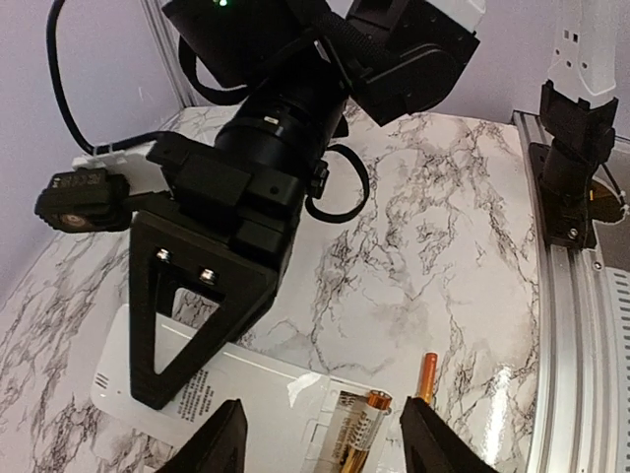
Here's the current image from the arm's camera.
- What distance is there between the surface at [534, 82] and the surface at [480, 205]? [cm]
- roughly 30.4 cm
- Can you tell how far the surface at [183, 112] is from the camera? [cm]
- roughly 67.9 cm
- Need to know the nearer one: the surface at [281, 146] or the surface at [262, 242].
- the surface at [262, 242]
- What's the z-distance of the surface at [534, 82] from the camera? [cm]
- roughly 44.5 cm
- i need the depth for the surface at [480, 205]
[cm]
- roughly 36.1 cm
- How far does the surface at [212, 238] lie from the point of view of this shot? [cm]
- roughly 12.7 cm
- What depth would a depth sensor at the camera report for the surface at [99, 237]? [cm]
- roughly 42.9 cm
